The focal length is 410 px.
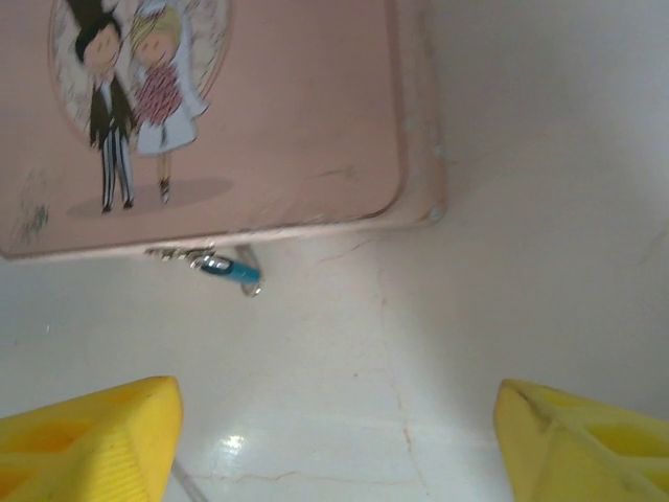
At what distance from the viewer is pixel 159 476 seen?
3.33 inches

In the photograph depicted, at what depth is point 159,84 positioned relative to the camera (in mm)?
184

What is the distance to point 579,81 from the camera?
7.48 inches

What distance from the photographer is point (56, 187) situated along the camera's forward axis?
216 millimetres

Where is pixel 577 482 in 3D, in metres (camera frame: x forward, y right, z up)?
(0.064, 0.039, -0.036)

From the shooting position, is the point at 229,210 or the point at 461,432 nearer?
the point at 229,210

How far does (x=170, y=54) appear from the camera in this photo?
0.181 metres

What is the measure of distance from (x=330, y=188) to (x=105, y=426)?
4.09 inches

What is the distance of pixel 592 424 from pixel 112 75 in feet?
0.750

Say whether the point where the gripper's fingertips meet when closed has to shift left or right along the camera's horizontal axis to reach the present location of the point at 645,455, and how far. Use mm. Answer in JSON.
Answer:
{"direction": "right", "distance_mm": 52}

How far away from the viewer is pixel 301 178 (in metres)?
0.155

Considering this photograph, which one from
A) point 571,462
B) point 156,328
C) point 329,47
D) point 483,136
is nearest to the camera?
point 571,462

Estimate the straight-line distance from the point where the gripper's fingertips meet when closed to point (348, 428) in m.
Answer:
0.162

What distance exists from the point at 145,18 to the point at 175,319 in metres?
0.191

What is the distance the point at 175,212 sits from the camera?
0.594ft

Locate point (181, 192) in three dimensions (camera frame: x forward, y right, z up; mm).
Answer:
(180, -66, 25)

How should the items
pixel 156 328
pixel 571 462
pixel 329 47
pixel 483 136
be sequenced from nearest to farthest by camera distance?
pixel 571 462
pixel 329 47
pixel 483 136
pixel 156 328

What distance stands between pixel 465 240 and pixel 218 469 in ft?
0.736

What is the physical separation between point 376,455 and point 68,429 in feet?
0.643

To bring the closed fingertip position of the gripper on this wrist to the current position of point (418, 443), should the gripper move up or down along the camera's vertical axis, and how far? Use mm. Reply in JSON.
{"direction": "down", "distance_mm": 72}

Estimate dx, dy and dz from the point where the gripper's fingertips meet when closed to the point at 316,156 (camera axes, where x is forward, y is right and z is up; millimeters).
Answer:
(58, -7, 69)

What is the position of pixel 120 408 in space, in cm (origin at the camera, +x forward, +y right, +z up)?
(7.4, -3.9, -2.9)

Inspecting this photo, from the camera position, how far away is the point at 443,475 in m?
0.217

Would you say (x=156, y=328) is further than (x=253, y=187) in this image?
Yes

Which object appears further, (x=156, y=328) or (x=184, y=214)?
(x=156, y=328)

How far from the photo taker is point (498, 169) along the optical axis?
0.205 m

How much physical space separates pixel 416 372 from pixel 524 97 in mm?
151
